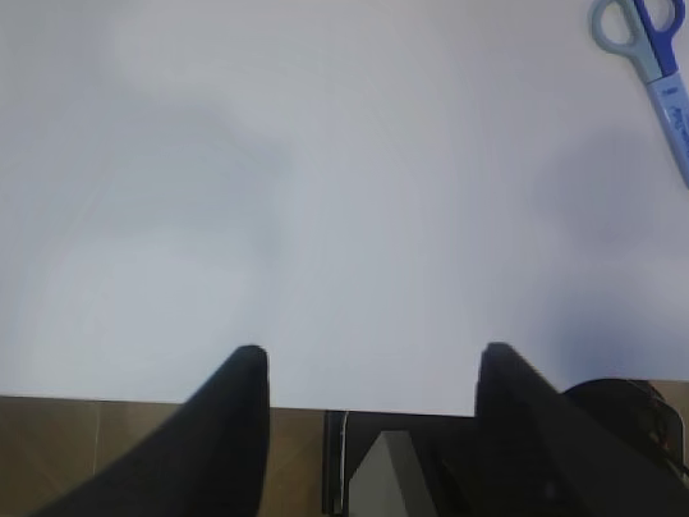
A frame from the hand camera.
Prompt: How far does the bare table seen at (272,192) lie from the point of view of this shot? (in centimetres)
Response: In camera coordinates, the bare table seen at (272,192) has a depth of 34 centimetres.

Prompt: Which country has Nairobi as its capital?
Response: Nairobi is the capital of Kenya.

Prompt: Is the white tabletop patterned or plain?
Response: Plain, with soft shadows

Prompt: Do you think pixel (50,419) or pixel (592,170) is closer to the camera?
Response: In the comparison between pixel (50,419) and pixel (592,170), the closer to the camera is pixel (592,170).

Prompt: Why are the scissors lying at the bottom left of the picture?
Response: They're actually at the top right.

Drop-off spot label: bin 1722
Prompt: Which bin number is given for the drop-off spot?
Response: 1722

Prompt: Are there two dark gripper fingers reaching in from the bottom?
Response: Yes, there are two.

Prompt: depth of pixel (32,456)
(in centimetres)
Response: Looking through the camera, pixel (32,456) is about 110 centimetres away.

